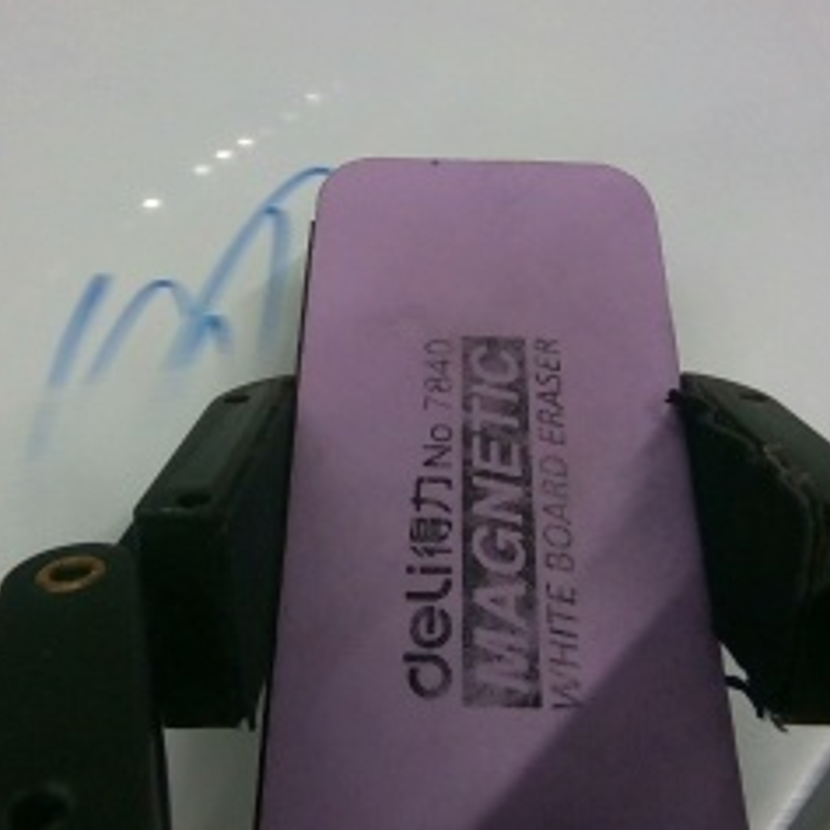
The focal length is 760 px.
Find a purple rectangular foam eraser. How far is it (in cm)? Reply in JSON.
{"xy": [499, 698], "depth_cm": 7.5}
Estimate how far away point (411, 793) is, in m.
0.072
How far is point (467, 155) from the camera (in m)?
0.155
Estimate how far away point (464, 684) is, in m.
0.076
